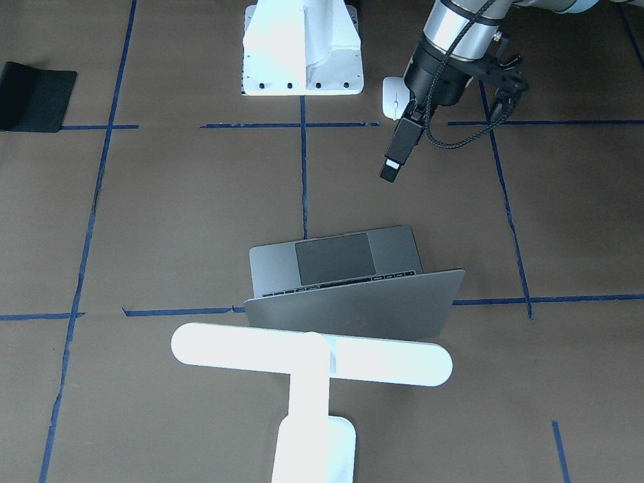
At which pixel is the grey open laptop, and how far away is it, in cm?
(374, 287), 64.2 cm
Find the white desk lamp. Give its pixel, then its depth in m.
(315, 454), 0.416 m
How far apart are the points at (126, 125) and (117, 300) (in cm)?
37.9
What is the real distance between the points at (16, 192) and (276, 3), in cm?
61.8
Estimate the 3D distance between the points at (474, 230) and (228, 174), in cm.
49.6
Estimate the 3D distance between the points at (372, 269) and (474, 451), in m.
0.340
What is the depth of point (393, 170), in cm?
60.4
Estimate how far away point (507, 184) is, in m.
0.963
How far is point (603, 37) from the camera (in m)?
1.141
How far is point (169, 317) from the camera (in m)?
0.818
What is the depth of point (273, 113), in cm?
101.0
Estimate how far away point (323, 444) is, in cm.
42.1
